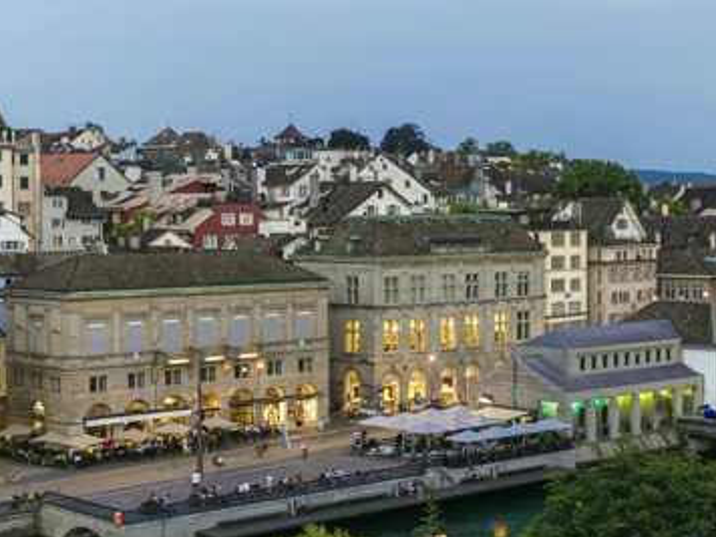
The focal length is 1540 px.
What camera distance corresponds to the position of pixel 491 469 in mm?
77883

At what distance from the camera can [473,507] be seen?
244 feet

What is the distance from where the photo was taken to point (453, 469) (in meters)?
76.7

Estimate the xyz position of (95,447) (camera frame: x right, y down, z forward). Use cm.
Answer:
(-1300, 889, 7717)

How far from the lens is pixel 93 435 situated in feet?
262

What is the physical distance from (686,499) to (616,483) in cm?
198

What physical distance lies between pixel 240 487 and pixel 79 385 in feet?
52.8

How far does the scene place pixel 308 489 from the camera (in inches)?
2739

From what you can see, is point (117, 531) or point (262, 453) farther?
point (262, 453)

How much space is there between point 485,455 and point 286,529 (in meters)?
15.4

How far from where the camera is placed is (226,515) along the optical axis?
6569 centimetres

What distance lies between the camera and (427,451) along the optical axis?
79645mm

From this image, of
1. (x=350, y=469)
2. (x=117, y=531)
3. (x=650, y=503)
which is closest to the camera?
(x=650, y=503)

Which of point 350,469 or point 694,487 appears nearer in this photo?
point 694,487

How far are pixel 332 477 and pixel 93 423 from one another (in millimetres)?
15288

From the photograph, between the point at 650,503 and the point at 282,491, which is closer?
the point at 650,503

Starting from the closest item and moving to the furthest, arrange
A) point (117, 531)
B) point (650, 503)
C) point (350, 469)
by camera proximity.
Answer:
point (650, 503) → point (117, 531) → point (350, 469)

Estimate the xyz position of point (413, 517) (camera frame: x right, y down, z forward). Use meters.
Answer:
(2.58, 11.66, 71.78)

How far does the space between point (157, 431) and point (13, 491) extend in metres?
11.3

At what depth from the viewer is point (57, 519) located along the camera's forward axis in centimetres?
6528

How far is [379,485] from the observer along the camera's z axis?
237 feet

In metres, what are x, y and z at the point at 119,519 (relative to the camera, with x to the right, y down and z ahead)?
(-9.64, 10.19, 62.89)

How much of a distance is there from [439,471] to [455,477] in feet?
2.95
